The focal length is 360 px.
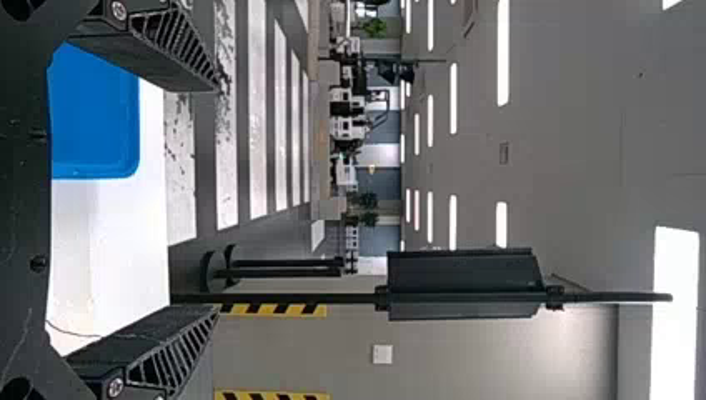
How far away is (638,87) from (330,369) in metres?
2.484

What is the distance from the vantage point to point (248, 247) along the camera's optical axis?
9.948 feet

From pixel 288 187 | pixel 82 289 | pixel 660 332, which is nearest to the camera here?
pixel 82 289

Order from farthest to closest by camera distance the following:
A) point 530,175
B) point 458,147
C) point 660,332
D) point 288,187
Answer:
1. point 458,147
2. point 288,187
3. point 530,175
4. point 660,332

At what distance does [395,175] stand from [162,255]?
1004.5 cm

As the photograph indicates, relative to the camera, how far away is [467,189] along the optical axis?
17.807ft

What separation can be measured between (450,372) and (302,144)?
3859 mm

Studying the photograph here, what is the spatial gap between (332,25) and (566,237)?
251.14 inches

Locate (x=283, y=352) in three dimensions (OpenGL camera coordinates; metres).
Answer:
(-0.442, -0.979, -2.272)

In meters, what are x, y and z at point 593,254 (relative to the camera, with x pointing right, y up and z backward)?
(1.655, -0.388, -2.466)

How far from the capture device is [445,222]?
22.174ft

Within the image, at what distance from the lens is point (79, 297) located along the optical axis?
385 mm

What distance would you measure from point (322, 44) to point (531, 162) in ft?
15.545

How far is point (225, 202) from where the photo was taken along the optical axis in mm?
2559

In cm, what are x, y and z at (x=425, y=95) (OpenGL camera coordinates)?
(170.5, 243.1, -856.6)

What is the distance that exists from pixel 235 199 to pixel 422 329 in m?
1.621

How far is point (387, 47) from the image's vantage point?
10.120 metres

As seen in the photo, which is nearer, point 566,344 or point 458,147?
point 566,344

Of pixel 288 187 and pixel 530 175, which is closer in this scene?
pixel 530 175

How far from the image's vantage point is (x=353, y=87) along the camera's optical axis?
316.51 inches

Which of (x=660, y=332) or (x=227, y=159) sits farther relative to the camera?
(x=227, y=159)

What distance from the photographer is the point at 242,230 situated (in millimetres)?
2884

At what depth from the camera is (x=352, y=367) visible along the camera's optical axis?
226.9 centimetres
